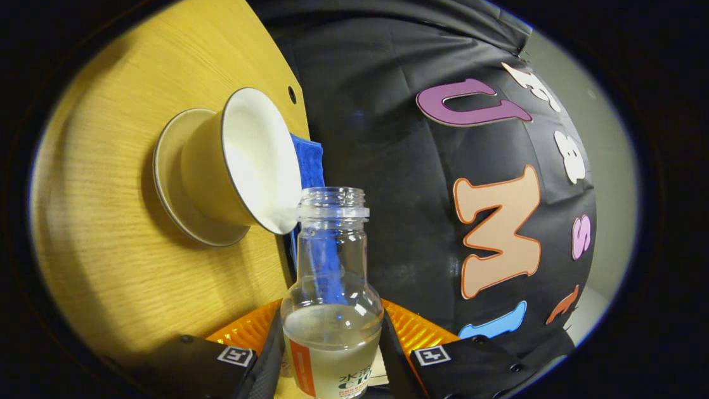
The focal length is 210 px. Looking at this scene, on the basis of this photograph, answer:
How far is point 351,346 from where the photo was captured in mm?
71

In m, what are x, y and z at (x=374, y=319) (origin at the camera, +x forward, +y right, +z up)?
(0.085, 0.012, -0.068)

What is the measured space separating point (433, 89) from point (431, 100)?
2.54 inches

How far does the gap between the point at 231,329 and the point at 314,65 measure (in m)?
0.788

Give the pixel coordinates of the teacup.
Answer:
(242,162)

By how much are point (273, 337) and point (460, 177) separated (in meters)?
0.509

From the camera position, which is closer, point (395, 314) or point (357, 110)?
point (395, 314)

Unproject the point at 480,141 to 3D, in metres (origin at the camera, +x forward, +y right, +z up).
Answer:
(0.457, 0.350, 0.186)

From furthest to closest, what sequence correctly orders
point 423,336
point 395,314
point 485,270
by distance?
point 485,270 → point 395,314 → point 423,336

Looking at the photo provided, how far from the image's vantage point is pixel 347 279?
0.088 m

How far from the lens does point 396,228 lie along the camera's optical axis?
0.470 metres

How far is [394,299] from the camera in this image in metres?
0.453

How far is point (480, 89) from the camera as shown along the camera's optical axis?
0.459 m

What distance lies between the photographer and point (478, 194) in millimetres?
434

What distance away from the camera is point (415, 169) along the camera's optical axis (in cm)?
47.8

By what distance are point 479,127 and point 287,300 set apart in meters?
0.617

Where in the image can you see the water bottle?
[330,307]

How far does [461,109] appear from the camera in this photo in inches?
18.07

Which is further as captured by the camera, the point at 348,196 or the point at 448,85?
the point at 448,85
